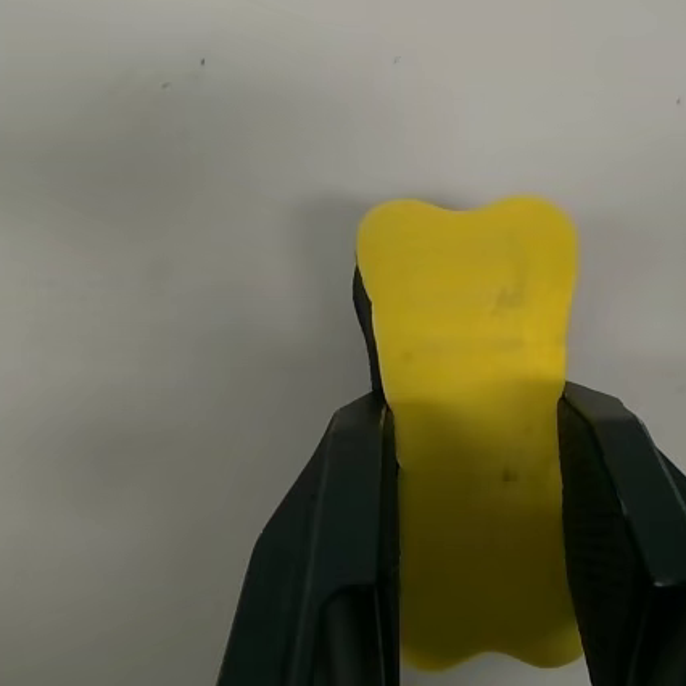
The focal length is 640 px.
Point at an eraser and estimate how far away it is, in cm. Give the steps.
Position in the image: (474, 387)
Opposite edges: (465, 212), (472, 656)
Apparent size = √((472 − 465)² + (656 − 212)²) = 444 px
Real size ≈ 6.2 cm
Distance from the camera = focal length × real size / apparent size = 640 × 6.2 / 444 = 8.9 cm
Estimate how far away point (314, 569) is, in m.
0.062
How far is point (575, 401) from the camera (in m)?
0.084
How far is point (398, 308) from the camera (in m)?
0.090
